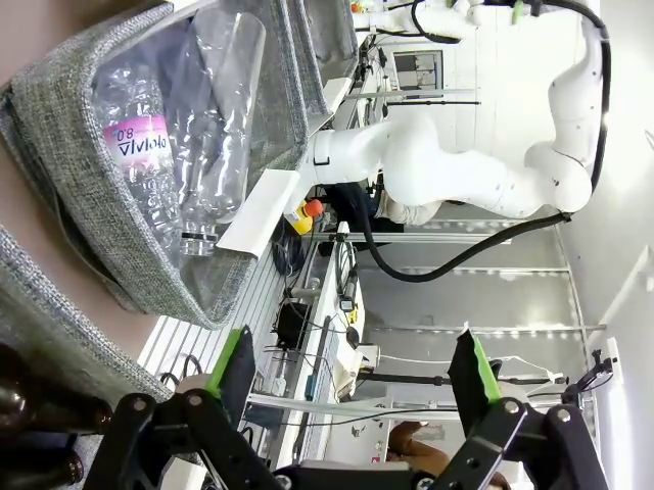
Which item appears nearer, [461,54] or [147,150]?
[147,150]

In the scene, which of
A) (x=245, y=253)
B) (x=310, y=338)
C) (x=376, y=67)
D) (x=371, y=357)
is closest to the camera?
(x=245, y=253)

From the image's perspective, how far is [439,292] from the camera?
10.144 feet

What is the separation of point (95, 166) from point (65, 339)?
8.2 cm

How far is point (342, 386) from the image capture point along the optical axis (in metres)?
1.099

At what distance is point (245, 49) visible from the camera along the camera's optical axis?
339 millimetres

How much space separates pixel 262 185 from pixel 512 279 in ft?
10.179

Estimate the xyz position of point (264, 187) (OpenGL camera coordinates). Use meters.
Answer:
(-0.073, 0.080, -0.372)

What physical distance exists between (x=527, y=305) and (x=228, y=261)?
306.8cm

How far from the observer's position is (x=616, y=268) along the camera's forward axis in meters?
2.200

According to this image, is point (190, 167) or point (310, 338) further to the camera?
point (310, 338)

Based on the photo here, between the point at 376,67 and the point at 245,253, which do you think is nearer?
the point at 245,253

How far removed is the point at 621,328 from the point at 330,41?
272.9cm

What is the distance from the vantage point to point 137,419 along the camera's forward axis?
0.086m

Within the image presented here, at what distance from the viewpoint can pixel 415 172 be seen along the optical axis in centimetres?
63.0

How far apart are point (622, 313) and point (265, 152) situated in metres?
2.797

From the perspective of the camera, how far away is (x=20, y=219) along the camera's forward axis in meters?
0.178

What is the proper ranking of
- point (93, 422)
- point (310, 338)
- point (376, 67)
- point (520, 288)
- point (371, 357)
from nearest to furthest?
point (93, 422) → point (310, 338) → point (371, 357) → point (376, 67) → point (520, 288)

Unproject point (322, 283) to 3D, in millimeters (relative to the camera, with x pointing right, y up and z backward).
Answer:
(-36, -59, -1117)

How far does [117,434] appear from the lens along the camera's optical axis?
80 mm

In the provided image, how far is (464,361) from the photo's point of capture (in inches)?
5.22

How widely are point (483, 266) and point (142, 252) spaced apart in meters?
3.279

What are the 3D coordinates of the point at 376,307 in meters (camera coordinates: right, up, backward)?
(0.365, -0.378, -3.146)
